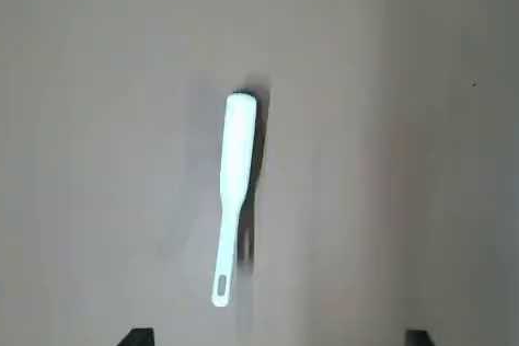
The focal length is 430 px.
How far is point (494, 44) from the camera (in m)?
0.574
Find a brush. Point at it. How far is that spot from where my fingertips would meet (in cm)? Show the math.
Where the fingertips would meet: at (282, 336), depth ~ 15.6 cm
Brush: at (232, 187), depth ~ 56.7 cm
Forward = object depth - fingertip depth = 56.7 - 15.6 = 41.1 cm
Right of the fingertips ~ -8.8 cm
Down from the fingertips ~ -6.5 cm
Straight-line distance = sqrt(forward**2 + right**2 + down**2) = sqrt(41.1**2 + (-8.8)**2 + (-6.5)**2) = 42.5 cm
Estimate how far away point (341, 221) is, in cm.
61.8
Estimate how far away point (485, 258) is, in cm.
62.3
